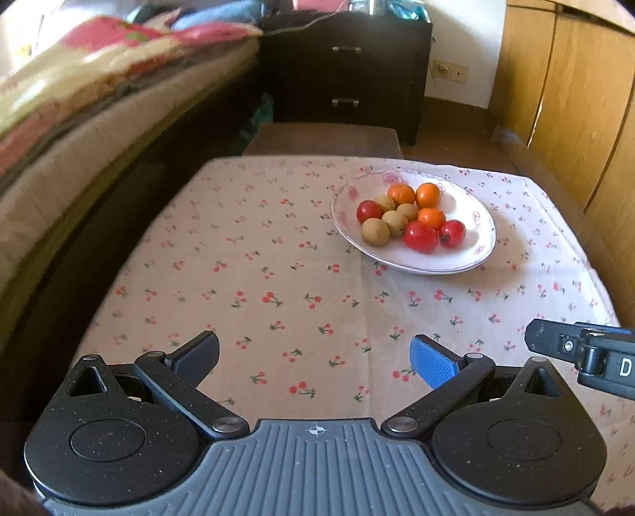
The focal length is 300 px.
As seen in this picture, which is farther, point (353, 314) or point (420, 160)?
point (420, 160)

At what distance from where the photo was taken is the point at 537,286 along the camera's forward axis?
0.869ft

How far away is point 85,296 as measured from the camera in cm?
24.6

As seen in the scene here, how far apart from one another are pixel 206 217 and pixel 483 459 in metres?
0.356

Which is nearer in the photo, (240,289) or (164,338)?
(164,338)

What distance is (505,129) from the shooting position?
0.992m

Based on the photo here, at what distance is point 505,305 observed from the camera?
0.831 ft

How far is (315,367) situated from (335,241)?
141mm

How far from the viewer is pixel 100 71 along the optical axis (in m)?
0.260

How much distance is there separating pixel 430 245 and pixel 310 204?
0.513 feet

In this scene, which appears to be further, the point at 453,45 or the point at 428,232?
the point at 453,45

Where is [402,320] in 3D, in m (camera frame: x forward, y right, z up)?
(0.248, 0.074, -0.043)

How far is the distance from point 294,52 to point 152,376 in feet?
3.286

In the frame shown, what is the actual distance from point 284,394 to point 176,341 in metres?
0.104

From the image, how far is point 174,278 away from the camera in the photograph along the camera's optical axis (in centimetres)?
27.5

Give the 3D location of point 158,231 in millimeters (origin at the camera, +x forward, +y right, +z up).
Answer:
(324, -191, 47)

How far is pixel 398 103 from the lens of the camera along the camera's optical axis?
2.854 feet

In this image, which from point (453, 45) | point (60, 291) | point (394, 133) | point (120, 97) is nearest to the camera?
point (60, 291)

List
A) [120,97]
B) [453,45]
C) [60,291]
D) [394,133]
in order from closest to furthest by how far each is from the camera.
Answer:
[60,291] < [120,97] < [394,133] < [453,45]

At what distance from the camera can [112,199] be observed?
0.949ft

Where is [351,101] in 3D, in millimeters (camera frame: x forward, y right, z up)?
(884, 114, 567)

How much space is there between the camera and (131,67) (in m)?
0.294

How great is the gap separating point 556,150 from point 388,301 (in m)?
0.936
